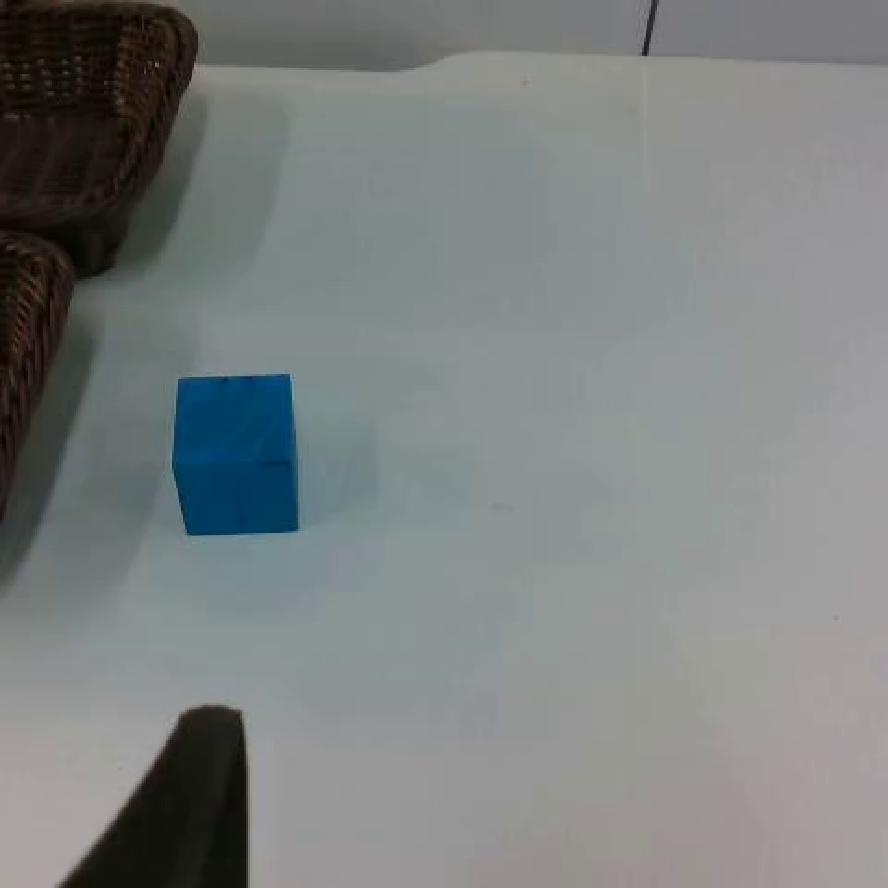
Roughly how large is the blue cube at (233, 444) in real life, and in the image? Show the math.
Real size ≈ 6.6 cm
Edge pixels: (231, 378), (237, 532)
Size in pixels = √((237 − 231)² + (532 − 378)²) = 154 px
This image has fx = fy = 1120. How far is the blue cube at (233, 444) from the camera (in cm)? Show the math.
Depth = focal length × real size / size in pixels = 1120 × 6.6 / 154 = 48.0 cm
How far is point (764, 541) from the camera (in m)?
0.47
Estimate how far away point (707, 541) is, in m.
0.47
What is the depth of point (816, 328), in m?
0.55
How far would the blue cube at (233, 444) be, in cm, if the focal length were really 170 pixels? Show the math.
Depth = focal length × real size / size in pixels = 170 × 6.6 / 154 = 7.3 cm
